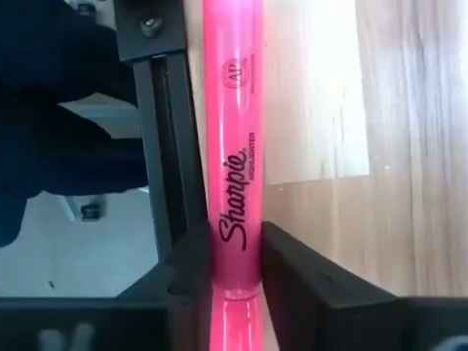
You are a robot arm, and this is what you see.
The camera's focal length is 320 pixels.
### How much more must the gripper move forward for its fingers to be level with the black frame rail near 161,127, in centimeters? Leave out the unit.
0.8

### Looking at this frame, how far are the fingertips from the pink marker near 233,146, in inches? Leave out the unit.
1.5

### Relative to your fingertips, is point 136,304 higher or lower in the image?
lower

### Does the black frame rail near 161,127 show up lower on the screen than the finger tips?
no

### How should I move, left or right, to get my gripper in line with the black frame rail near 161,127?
left

